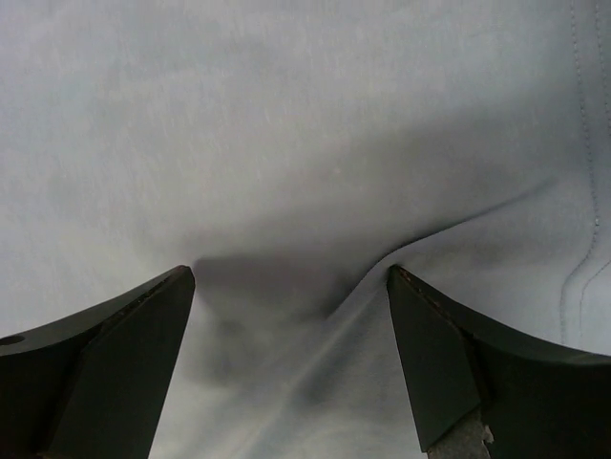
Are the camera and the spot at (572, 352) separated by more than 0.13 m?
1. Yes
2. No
2

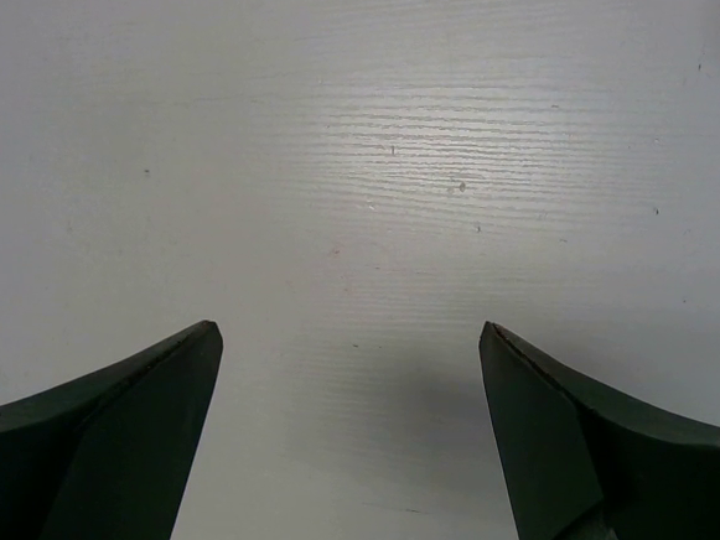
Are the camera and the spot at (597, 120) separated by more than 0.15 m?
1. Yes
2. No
1

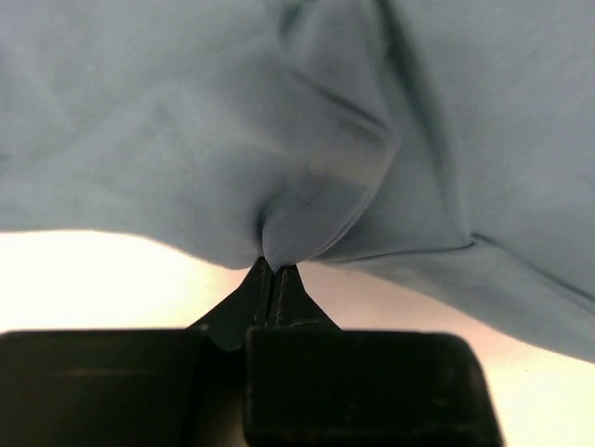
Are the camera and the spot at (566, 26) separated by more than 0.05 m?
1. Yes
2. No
1

